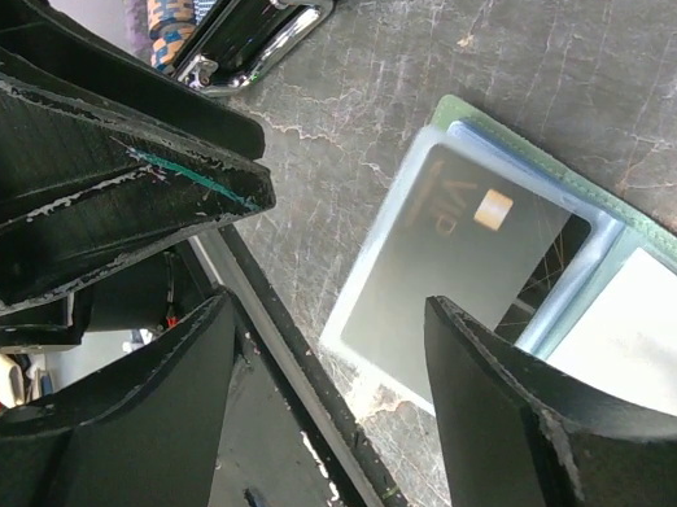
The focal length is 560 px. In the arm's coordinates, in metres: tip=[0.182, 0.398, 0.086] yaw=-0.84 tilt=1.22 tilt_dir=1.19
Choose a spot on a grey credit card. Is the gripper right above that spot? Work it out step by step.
Grey credit card: at (475, 234)
Where the gripper would land: (497, 306)
Offset right in the picture: about 0.005 m (measured parallel to the ground, though from here the point appears left of the landing spot)
Offset up in the picture: about 0.024 m
Picture right, in the arm's axes = (cos(yaw), sin(yaw)) = (cos(-0.84), sin(-0.84)) = (0.667, -0.745)
Picture up, in the arm's axes = (-sin(yaw), cos(yaw)) = (0.745, 0.667)
Move = offset right * picture right + offset up * picture up = 0.005 * (0.667, -0.745) + 0.024 * (0.745, 0.667) = (0.021, 0.012) m
Goal = tip + move = (0.182, 0.398) + (0.021, 0.012) = (0.203, 0.410) m
Length of the move = sqrt(0.021^2 + 0.012^2) = 0.024 m
Lined up (within 0.02 m)? 0.024 >= 0.02, so no
